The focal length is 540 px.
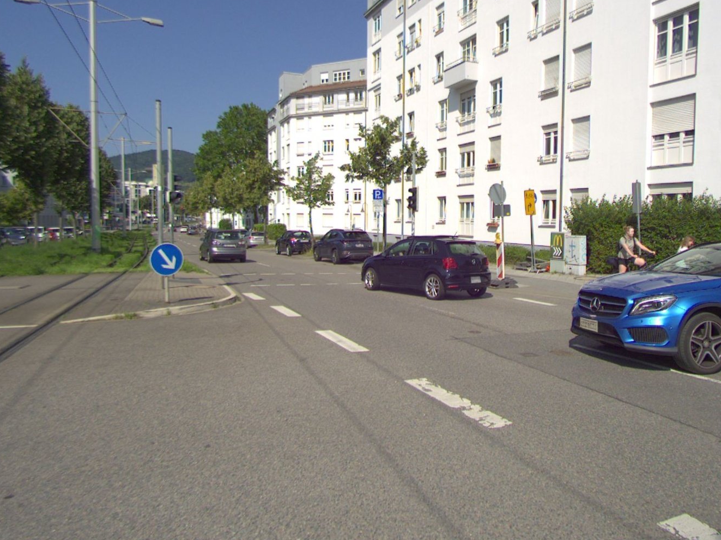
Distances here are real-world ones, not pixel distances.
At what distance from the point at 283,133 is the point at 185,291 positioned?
5974cm

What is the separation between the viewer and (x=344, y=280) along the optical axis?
17.6m

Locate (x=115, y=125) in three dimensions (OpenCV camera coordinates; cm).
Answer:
(-1232, -708, 2832)

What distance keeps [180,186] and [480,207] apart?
54.9 feet

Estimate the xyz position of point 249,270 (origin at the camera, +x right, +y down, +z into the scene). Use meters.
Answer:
(-4.32, -0.02, 21.85)

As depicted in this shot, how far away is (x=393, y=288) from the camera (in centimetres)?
1507

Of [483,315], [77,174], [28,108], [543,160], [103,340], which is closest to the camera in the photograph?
[103,340]

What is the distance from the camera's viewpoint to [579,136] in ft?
70.6

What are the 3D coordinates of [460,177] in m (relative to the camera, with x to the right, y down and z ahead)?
(5.74, -5.11, 30.40)

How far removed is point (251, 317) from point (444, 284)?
485 centimetres

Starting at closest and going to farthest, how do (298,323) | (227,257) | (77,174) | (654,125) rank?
(298,323) < (654,125) < (227,257) < (77,174)

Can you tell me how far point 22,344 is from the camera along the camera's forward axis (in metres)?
7.21

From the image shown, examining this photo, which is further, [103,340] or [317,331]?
[317,331]

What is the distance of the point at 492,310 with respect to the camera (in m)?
10.9

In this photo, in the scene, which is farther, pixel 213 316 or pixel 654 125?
pixel 654 125

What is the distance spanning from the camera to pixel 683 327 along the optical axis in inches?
225

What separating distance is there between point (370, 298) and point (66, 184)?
39.0 m

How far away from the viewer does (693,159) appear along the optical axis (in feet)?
55.5

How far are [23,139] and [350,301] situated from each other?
28.6 meters

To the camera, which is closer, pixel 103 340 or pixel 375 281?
pixel 103 340

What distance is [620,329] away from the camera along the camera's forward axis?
6333 mm

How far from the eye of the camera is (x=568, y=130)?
21.9 metres

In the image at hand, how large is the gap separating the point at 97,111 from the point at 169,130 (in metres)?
14.9
